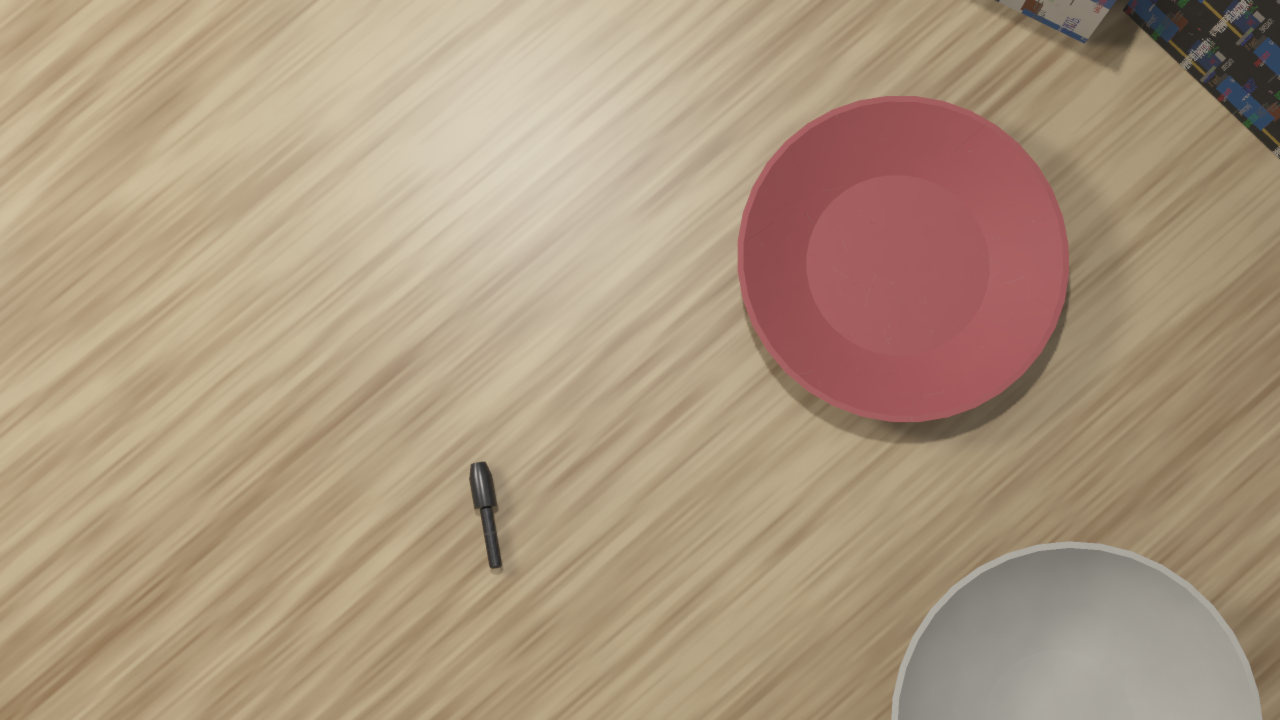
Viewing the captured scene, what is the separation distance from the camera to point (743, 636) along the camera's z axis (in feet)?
3.340

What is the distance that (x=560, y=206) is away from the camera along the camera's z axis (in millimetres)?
1048

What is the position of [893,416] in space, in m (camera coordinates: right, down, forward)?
(0.122, 0.027, 1.009)

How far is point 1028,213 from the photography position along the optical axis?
1.031 metres

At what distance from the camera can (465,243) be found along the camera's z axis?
104.5 cm

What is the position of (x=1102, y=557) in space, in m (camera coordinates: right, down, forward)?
(0.216, 0.092, 0.984)

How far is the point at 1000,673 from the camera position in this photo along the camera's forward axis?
3.319 ft

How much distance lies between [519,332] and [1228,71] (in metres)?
0.368

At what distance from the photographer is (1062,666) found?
101.2 centimetres

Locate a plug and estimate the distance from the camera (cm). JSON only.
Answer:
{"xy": [485, 506], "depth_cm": 101.7}

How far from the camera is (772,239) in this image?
3.382 feet

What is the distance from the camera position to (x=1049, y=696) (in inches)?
39.78

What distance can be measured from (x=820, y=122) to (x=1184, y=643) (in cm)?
30.4

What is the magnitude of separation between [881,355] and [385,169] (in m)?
0.263

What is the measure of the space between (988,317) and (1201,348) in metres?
0.107
